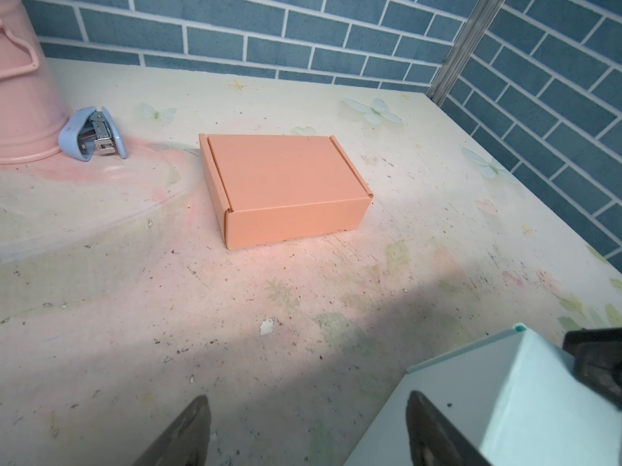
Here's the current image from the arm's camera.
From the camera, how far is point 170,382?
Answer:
16.4 cm
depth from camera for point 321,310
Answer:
22.7 cm
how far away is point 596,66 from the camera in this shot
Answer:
47.5 cm
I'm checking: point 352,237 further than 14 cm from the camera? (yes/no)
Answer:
Yes
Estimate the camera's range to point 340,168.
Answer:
29.3 cm
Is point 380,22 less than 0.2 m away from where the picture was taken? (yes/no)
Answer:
No
